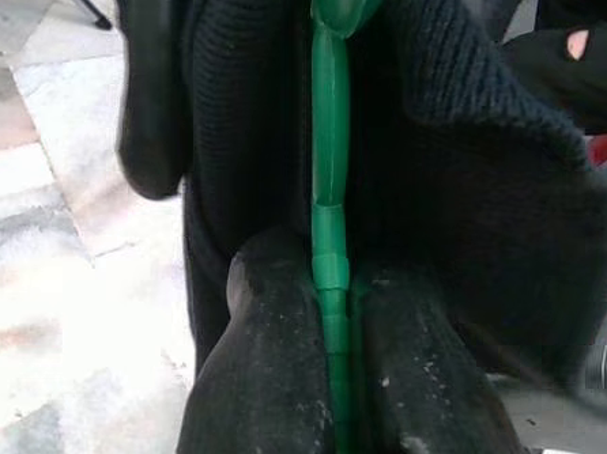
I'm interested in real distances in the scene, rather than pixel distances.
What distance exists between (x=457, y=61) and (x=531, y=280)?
3.5 cm

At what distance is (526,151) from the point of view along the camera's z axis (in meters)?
0.070

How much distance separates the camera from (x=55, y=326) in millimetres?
829

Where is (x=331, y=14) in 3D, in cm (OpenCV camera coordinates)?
(0.4, -2.7, 7.0)

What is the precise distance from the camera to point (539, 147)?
0.069m

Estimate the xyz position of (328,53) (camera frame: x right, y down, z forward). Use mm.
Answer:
(3, -23, 74)

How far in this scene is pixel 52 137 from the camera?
1017mm

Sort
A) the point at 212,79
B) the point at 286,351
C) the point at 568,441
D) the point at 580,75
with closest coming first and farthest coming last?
the point at 286,351 < the point at 212,79 < the point at 568,441 < the point at 580,75

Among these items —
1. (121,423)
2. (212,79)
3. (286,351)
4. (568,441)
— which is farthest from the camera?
(121,423)

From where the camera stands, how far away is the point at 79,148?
101.1cm

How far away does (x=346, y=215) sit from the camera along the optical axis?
0.090m

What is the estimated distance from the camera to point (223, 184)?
98 millimetres

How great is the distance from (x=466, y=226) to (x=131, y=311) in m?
0.840

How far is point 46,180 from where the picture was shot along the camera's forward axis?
96.9 cm

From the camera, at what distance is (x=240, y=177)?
9.7 centimetres

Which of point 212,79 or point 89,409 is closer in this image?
point 212,79

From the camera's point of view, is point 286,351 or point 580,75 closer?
point 286,351

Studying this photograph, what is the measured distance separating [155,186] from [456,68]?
2.67 inches

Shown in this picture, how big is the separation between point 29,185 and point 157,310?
13.47 inches

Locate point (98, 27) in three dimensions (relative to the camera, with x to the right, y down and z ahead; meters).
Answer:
(-0.443, -0.431, 1.181)

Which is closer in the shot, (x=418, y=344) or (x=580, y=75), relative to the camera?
(x=418, y=344)

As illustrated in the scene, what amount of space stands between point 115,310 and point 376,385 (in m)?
0.857

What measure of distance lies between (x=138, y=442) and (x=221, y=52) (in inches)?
30.85
